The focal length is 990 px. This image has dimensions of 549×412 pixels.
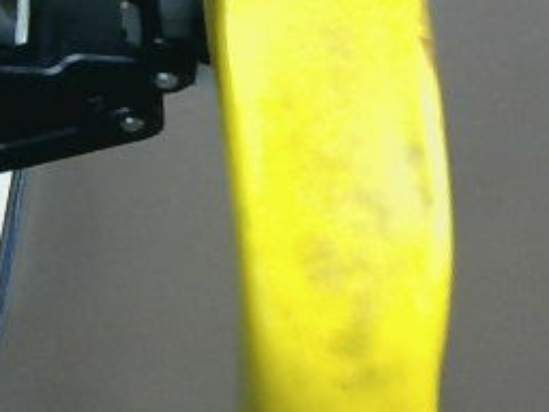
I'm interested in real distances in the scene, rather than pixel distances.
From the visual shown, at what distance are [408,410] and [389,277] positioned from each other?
0.080 ft

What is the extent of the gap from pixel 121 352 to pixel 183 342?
4.6cm

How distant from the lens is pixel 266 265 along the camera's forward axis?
166 mm

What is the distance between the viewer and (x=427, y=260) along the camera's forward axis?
16.9 cm

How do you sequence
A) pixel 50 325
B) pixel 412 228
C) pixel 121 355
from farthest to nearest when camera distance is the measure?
pixel 50 325 > pixel 121 355 > pixel 412 228

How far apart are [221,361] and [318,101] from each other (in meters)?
0.345

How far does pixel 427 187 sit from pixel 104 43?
0.228ft

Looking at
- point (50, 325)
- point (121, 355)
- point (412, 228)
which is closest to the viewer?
point (412, 228)

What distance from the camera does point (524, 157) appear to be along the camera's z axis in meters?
0.407

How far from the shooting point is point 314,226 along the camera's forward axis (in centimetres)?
16.7

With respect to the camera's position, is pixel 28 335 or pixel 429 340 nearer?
pixel 429 340

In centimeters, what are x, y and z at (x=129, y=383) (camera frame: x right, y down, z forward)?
(-7.6, 9.3, 53.9)

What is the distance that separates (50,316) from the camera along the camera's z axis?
58.7 cm

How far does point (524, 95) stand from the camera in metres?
0.409

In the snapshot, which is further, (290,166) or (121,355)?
(121,355)

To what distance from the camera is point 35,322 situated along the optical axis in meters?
0.595

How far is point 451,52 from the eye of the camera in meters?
0.433

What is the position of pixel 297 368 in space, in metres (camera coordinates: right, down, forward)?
(0.004, 0.026, 0.167)

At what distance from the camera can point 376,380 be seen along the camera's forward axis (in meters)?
0.170

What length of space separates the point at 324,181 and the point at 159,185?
1.241ft

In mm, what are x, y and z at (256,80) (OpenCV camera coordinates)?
(-3, -22, 172)

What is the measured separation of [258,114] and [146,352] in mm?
380
